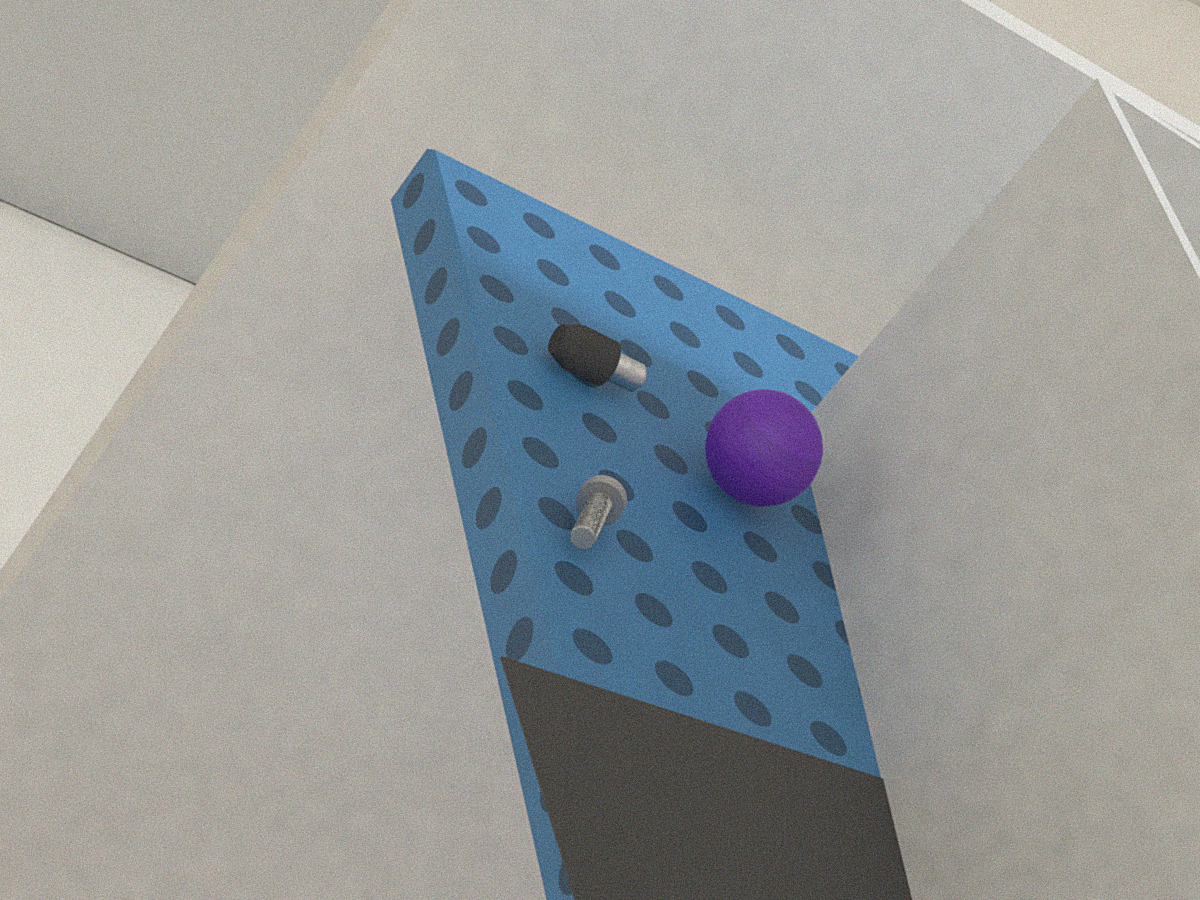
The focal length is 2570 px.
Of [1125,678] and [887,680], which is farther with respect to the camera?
[887,680]

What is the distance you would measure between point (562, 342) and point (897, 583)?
0.137 meters

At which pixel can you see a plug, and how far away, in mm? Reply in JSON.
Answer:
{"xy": [595, 357], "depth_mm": 862}

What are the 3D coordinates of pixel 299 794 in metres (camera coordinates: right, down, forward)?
(-0.144, 0.165, 1.234)

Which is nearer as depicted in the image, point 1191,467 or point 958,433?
point 1191,467

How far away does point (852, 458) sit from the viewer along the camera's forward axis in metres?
0.902

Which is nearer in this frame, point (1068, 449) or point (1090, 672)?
point (1090, 672)

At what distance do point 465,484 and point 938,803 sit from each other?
0.593 feet

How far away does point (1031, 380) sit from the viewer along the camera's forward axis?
823 millimetres

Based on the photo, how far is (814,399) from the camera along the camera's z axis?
979mm

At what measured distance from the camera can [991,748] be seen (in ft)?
2.457

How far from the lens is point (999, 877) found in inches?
28.23

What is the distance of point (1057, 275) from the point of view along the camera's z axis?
83.8cm

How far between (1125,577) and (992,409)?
0.388 ft

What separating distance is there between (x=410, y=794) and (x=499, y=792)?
4.4cm

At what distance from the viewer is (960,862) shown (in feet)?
2.416

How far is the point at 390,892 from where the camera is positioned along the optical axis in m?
1.290

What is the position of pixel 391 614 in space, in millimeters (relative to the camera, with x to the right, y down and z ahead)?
(-95, 75, 1172)
